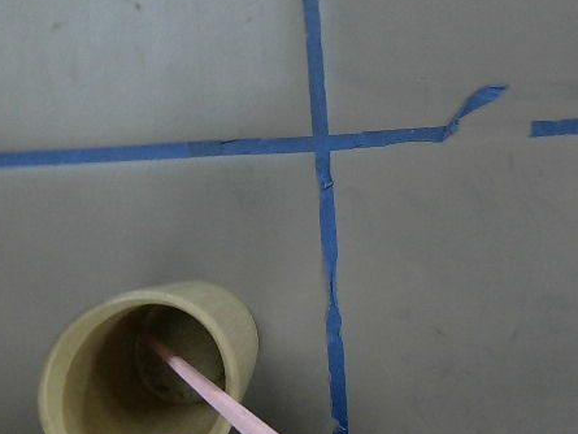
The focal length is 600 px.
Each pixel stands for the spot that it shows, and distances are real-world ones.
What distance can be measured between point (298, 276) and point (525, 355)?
153mm

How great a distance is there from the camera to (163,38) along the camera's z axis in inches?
15.32

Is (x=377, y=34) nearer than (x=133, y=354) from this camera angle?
No

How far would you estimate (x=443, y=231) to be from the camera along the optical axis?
377 mm

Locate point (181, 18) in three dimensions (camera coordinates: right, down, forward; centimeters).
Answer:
(-6.8, -12.5, 39.0)

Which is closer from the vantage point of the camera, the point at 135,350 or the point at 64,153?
the point at 135,350

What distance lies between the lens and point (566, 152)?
1.239 ft

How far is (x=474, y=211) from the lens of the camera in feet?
1.237

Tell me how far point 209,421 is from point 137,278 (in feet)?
0.366

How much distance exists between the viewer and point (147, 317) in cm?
36.9

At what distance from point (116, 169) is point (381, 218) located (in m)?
0.169

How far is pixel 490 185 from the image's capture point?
37.8 centimetres

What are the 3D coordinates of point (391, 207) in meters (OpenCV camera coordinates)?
(0.065, -0.006, 0.379)

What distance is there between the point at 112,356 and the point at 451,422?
209mm

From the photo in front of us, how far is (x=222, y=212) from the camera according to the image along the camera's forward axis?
1.250 ft

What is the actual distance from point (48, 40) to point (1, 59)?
31 mm

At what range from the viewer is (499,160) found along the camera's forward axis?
0.379m

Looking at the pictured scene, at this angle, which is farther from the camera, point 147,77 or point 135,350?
point 147,77

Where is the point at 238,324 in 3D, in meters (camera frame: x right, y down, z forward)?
(-0.026, 0.055, 0.309)

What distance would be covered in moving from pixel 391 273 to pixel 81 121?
0.217m

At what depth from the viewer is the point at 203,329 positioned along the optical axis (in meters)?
0.368
